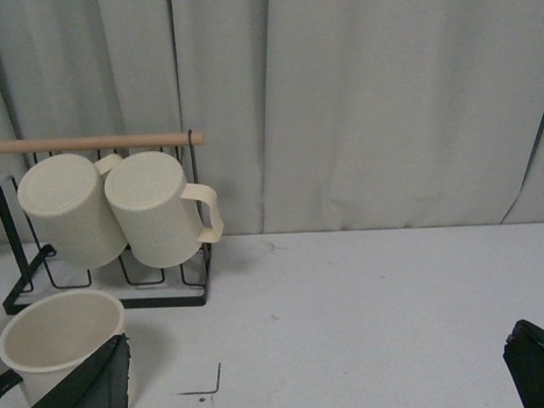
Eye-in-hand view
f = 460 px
Range to the spot at pixel x=136, y=92? In m, please.
Approx. 0.510 m.
For this image, is the spot at pixel x=106, y=121 less than 0.32 m away from the camera?
No.
Which is further into the scene, the spot at pixel x=150, y=315 or the spot at pixel x=52, y=308?
The spot at pixel x=150, y=315.
Given the spot at pixel x=314, y=394 and the spot at pixel x=312, y=338, return the one farther from the camera.
The spot at pixel x=312, y=338.
Can you tell how far the spot at pixel x=11, y=7 is from the camera? In m, please.
Approx. 0.482 m.
